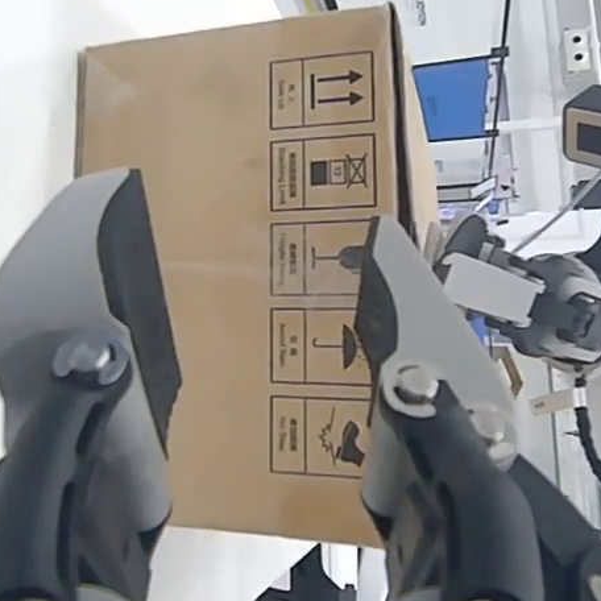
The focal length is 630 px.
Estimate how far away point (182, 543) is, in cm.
41.9
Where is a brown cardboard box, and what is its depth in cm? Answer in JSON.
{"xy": [273, 137], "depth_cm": 28.8}
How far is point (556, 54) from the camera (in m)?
6.808
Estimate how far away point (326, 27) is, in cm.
28.5
